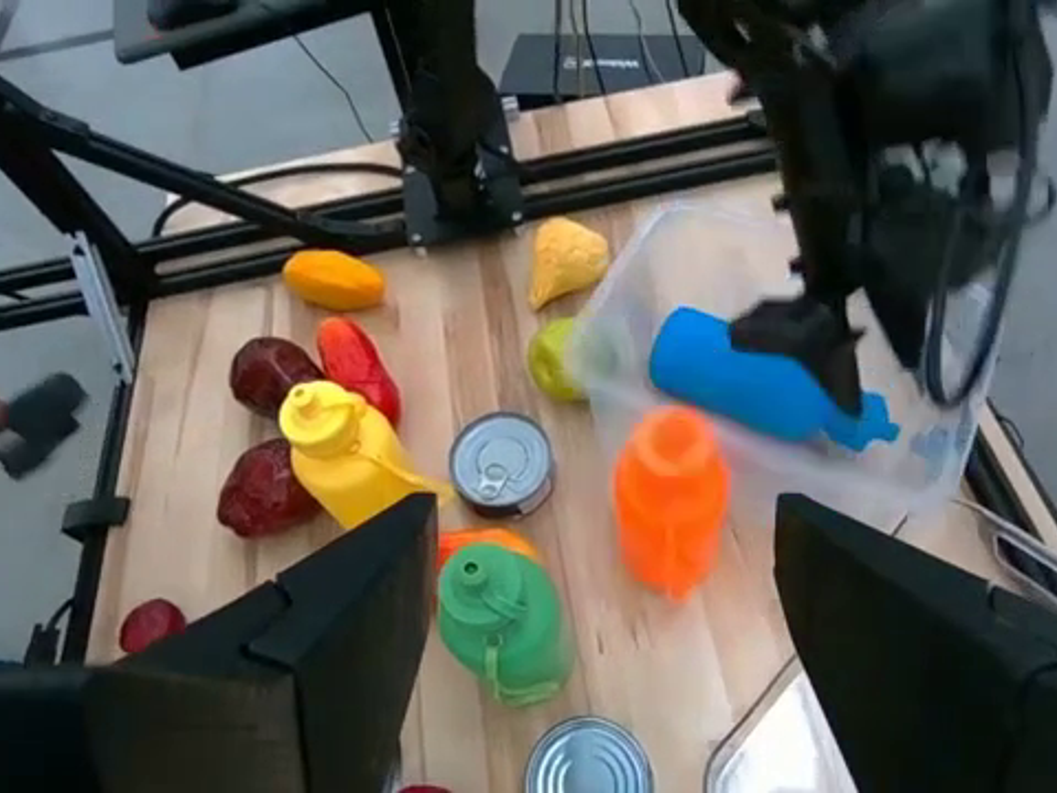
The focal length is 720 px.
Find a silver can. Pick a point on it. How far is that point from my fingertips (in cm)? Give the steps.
Where the fingertips would meet: at (606, 519), depth: about 10.9 cm
Silver can: at (589, 758), depth: about 46.5 cm
Ahead = object depth - fingertip depth = 46.5 - 10.9 = 35.6 cm
Right of the fingertips: about 2.3 cm
Down from the fingertips: about 21.8 cm
Distance = sqrt(ahead^2 + right^2 + down^2) = sqrt(35.6^2 + 2.3^2 + 21.8^2) = 41.8 cm
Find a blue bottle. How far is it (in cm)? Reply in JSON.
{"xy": [749, 386], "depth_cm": 53.9}
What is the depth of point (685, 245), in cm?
60.7
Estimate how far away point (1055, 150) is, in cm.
184.6
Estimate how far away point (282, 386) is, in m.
0.622
